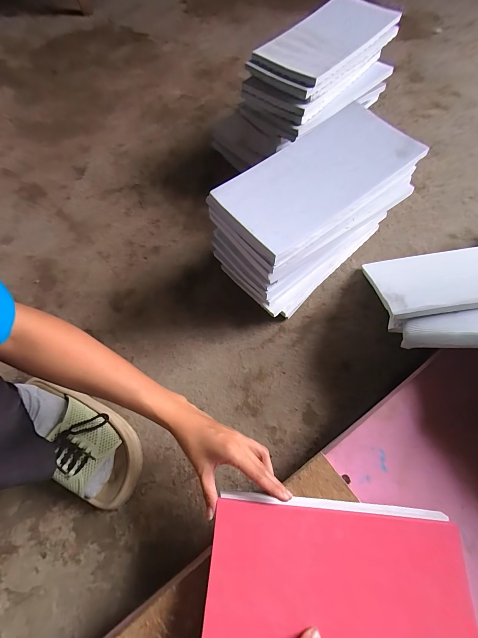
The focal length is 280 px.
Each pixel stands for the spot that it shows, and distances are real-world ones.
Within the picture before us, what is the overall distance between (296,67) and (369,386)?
54.4 centimetres

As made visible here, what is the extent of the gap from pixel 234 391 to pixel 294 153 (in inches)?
14.89

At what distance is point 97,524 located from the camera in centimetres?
40.7

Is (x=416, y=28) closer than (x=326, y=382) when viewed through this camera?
No

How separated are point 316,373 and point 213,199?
1.045 ft

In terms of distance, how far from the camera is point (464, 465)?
36.0cm

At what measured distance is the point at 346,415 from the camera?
1.470 ft

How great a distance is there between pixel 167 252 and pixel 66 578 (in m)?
0.54

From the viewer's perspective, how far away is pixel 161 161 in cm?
66.6

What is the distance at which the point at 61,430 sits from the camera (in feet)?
1.26

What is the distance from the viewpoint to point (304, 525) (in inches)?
12.27

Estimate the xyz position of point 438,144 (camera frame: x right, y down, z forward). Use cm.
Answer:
(48.3, -42.1, 67.0)

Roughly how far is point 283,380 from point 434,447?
22.1 cm

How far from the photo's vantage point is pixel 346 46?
1.619 feet

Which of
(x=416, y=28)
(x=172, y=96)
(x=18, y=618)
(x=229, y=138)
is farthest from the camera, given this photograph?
(x=416, y=28)

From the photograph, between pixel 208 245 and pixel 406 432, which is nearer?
pixel 406 432

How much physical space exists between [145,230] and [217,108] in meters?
0.43

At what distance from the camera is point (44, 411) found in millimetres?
400

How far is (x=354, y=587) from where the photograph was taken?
0.29 meters

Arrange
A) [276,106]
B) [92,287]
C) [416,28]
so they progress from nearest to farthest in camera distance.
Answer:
[276,106] → [92,287] → [416,28]

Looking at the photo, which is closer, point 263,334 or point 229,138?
point 263,334

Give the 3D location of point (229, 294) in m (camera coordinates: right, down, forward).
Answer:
(-0.018, -0.047, 0.536)

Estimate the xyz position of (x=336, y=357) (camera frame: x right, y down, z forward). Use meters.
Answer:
(0.169, 0.067, 0.477)
